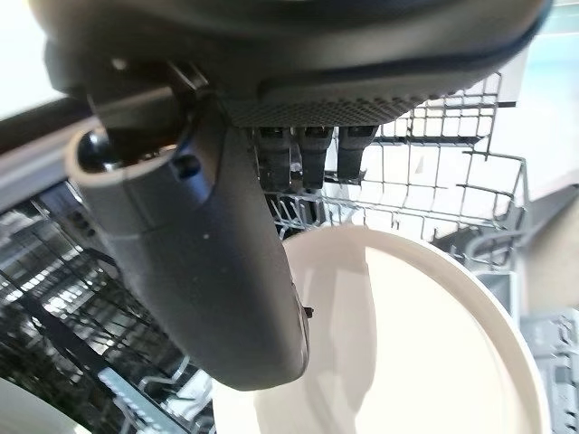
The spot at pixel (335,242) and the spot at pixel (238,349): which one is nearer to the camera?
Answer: the spot at pixel (238,349)
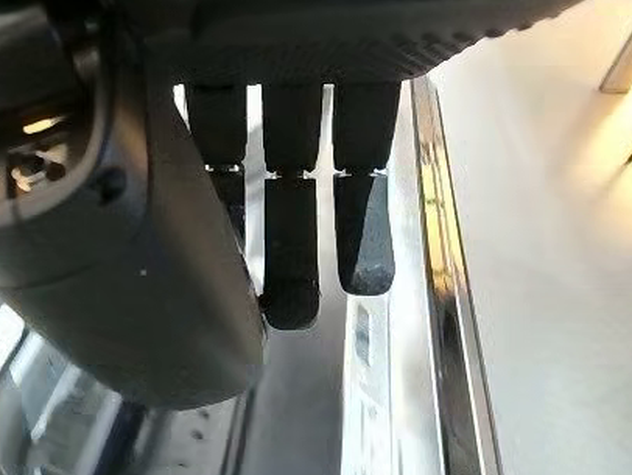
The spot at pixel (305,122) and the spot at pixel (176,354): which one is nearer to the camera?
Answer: the spot at pixel (176,354)
